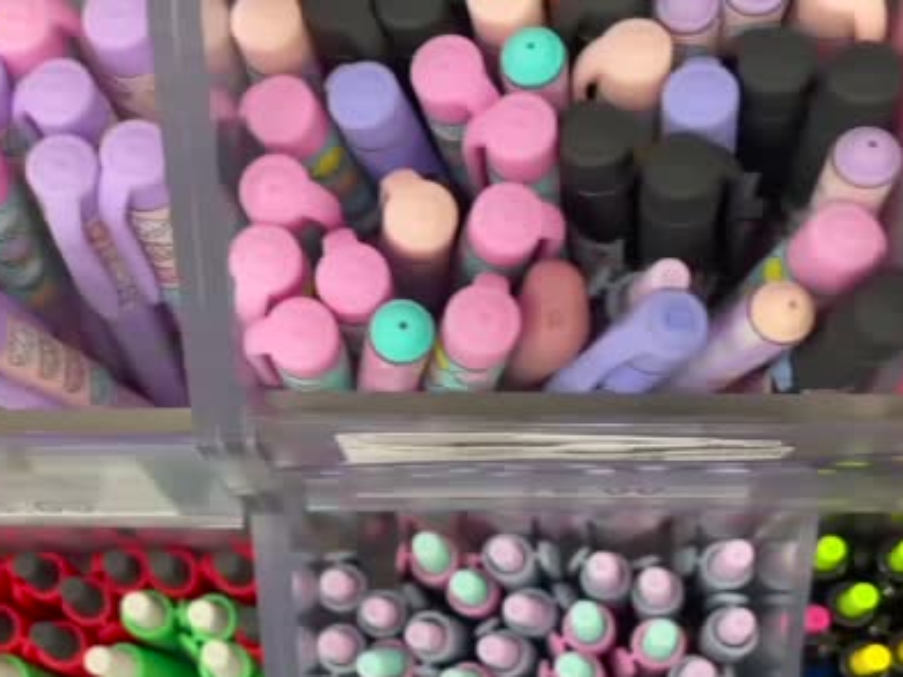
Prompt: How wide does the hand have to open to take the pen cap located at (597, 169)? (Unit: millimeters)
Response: 15 mm

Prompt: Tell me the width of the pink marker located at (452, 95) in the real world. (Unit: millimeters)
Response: 17 mm

